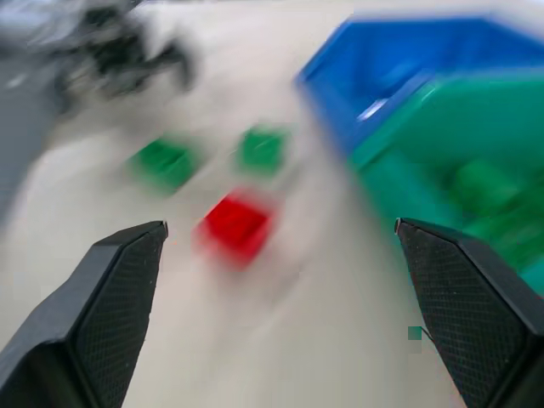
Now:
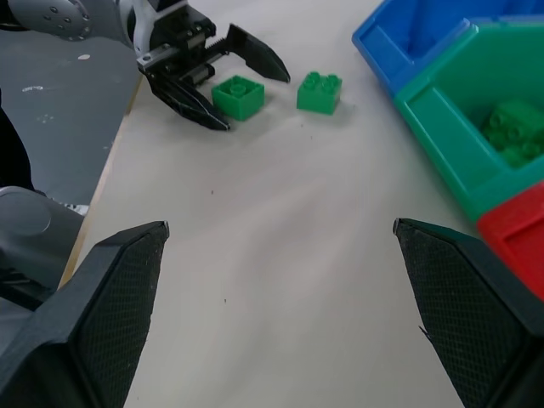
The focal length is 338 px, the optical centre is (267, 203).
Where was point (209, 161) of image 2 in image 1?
hidden
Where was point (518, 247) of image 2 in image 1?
hidden
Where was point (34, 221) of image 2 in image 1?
out of view
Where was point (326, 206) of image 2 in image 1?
[276, 313]
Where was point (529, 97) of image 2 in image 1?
[490, 152]
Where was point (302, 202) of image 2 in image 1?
[244, 309]
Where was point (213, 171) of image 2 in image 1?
hidden
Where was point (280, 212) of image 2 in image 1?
[216, 328]
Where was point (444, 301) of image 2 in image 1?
on the gripper
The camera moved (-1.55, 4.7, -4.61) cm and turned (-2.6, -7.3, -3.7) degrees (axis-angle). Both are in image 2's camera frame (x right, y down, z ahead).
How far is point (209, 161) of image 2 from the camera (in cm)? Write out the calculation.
In image 1: hidden, so can't triangulate
Depth by eye ≈ 25.2 cm
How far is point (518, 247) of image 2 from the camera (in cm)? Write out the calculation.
In image 1: hidden, so can't triangulate
Depth by eye ≈ 16.1 cm
